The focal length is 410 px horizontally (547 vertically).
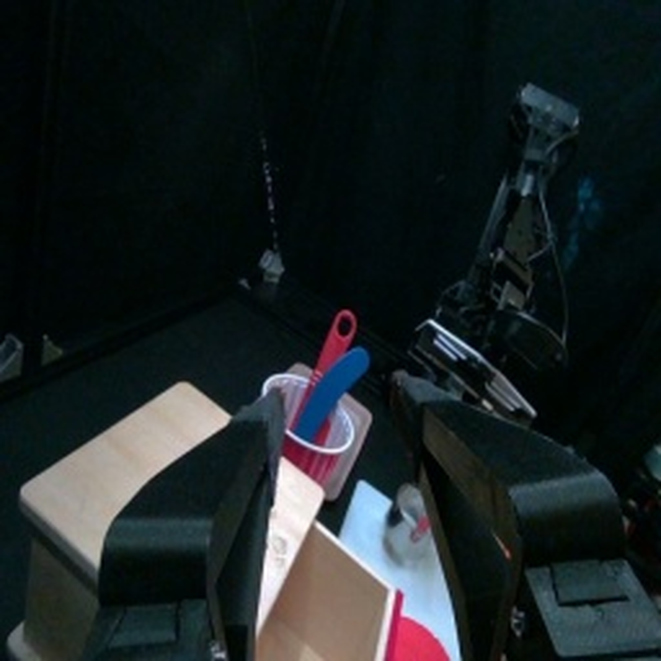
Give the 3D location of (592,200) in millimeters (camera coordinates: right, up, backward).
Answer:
(509, 192, -776)

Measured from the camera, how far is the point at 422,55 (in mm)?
815

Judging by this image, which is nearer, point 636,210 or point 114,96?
point 114,96

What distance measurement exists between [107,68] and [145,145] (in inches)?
3.56

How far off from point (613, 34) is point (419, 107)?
0.347 meters

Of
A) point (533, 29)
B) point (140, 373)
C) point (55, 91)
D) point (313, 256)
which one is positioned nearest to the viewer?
point (55, 91)

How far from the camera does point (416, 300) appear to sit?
91.6 centimetres

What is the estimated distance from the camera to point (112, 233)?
0.515 meters

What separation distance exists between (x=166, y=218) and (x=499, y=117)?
25.25 inches

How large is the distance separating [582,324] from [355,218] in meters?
0.507

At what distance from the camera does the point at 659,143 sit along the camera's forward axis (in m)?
0.727

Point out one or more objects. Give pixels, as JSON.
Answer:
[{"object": "red knife", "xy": [334, 349]}]

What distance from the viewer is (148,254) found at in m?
0.586

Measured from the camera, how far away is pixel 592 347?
2.706 ft

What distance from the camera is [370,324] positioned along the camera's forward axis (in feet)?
3.151

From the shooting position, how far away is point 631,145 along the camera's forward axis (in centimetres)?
74.1

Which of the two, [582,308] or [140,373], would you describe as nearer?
[140,373]

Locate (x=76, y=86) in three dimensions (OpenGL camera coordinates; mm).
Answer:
(-259, 187, -406)
